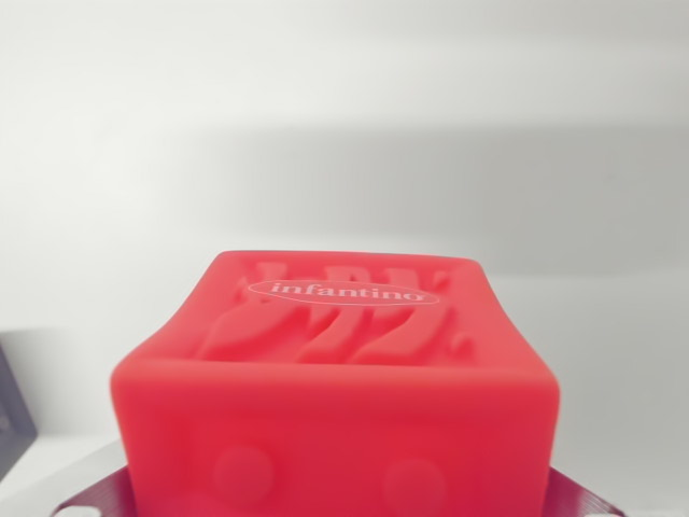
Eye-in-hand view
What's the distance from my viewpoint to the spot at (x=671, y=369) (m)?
The spot at (x=671, y=369) sits about 0.250 m away.
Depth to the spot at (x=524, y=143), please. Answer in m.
The camera is 0.222 m from the spot at (x=524, y=143).
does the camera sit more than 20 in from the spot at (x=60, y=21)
No
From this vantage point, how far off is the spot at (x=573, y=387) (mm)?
Close to 252 mm.
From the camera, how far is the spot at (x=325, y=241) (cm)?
Roughly 23.3 cm.
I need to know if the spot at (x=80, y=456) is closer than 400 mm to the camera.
Yes
